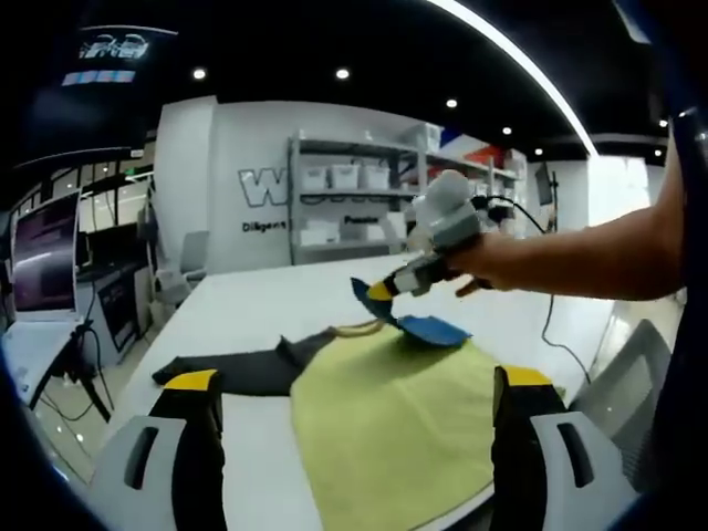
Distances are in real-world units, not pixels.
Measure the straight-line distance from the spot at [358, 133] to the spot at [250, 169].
I'd say 1.50 metres.
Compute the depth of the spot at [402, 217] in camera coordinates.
About 2.72 metres from the camera.
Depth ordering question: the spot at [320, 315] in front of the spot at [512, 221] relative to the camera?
Yes.
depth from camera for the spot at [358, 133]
About 2.84 metres.
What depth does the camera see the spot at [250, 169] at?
That's 2.38 metres.
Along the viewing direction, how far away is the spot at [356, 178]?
It's roughly 2.30 metres from the lens.
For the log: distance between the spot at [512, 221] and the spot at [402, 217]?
It's about 2.98 metres.
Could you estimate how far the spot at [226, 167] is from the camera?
I'd say 2.25 metres.
